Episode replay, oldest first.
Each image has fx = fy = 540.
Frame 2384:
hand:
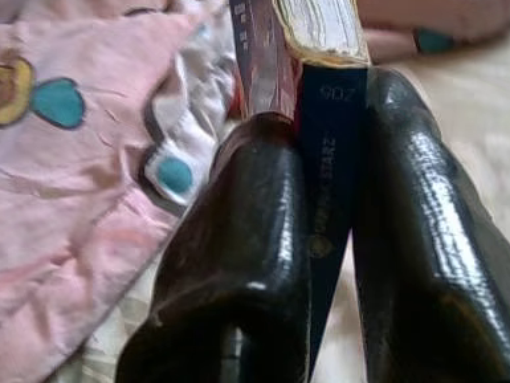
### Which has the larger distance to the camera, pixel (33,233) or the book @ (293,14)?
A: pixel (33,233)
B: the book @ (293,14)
A

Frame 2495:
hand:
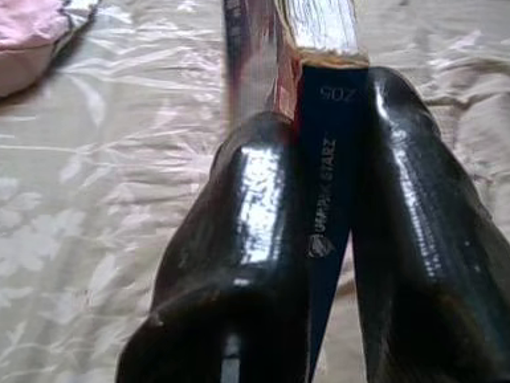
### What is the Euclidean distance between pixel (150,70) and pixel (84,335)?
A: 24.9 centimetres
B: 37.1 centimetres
B

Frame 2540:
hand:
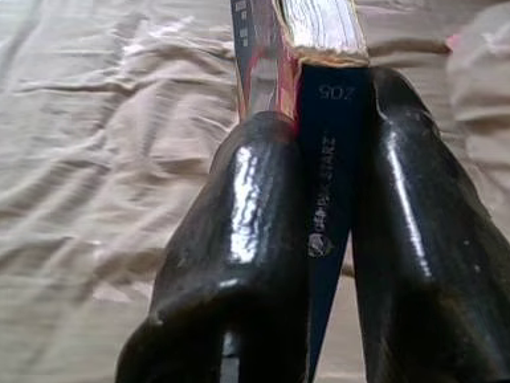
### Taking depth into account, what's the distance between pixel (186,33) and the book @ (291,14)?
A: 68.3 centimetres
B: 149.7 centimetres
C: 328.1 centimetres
A

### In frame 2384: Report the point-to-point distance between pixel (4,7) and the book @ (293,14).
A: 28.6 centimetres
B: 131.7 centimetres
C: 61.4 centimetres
C

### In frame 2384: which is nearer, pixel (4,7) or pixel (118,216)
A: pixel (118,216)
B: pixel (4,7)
A

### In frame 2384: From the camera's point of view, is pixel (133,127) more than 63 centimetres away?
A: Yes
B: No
B

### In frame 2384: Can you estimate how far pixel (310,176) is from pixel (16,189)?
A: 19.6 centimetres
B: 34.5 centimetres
B

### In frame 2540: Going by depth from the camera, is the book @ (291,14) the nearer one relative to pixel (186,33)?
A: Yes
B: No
A

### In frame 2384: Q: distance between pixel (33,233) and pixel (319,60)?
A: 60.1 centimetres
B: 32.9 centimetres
B

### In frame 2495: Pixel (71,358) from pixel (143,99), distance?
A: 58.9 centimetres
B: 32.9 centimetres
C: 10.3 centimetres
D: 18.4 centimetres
B

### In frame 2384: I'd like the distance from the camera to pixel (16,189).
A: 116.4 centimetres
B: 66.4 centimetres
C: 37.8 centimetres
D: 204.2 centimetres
C

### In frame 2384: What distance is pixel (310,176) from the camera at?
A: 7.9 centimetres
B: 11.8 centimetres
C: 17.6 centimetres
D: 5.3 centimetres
A

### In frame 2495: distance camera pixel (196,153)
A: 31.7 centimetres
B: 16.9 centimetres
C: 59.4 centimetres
C

